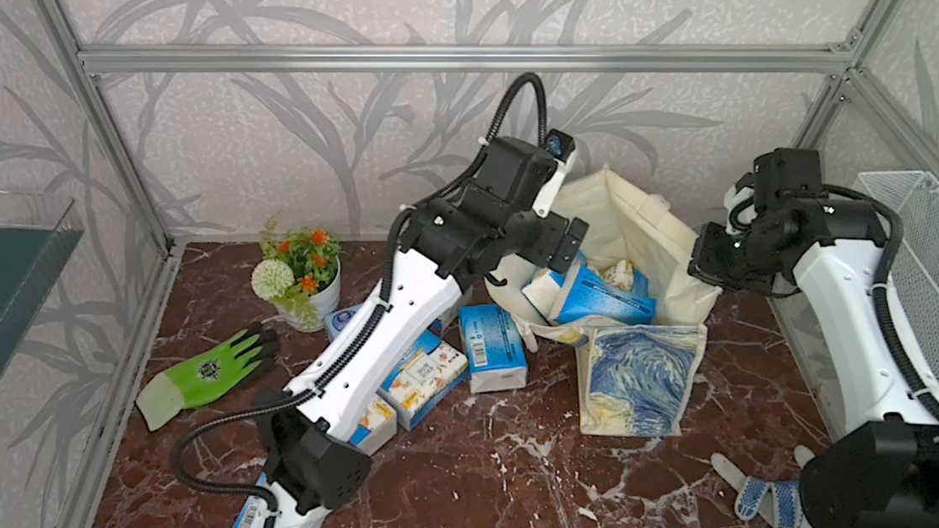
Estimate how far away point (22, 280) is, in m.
0.68
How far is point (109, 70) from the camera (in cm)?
97.6
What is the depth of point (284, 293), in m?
0.97
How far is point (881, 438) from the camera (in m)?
0.46
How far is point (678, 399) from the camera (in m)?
0.89
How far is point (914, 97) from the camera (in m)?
0.87
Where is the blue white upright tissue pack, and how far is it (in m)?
(493, 345), 0.978 m
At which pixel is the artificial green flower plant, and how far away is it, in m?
(292, 268), 0.989 m
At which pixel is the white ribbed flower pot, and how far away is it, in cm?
(308, 314), 96.7 cm
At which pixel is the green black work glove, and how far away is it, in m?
(251, 358), 1.032 m
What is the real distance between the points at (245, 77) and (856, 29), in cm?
94.4
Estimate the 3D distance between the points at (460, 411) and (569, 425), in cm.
17.2
